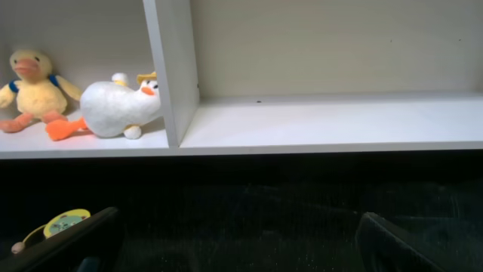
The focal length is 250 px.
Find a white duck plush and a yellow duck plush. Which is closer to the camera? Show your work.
White duck plush: at (118, 108), depth ≈ 33.1 cm
Yellow duck plush: at (41, 98), depth ≈ 38.4 cm
Compare the depths: 33.1 < 38.4
Closer: white duck plush
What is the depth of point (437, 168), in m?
0.402
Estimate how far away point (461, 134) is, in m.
0.328
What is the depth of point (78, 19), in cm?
41.2
